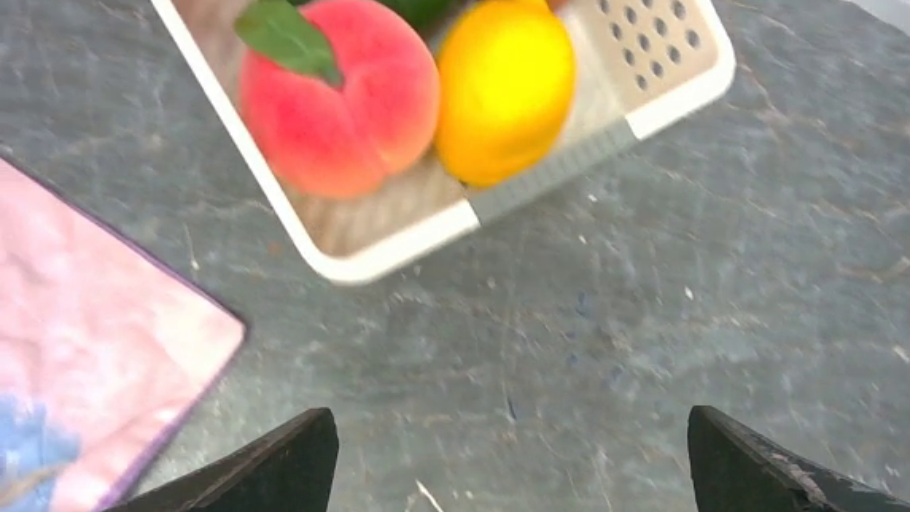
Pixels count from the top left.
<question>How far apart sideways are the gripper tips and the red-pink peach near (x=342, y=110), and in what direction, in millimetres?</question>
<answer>left: 65 millimetres</answer>
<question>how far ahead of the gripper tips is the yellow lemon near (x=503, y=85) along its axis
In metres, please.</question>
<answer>0.178 metres</answer>
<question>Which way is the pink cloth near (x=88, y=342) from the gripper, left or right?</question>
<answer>left</answer>
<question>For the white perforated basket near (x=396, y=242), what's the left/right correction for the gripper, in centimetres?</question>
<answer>left: 4.3 centimetres</answer>
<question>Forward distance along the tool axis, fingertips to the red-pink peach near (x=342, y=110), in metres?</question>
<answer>0.141 metres</answer>
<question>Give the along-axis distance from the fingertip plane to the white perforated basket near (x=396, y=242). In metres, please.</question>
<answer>0.097 metres</answer>
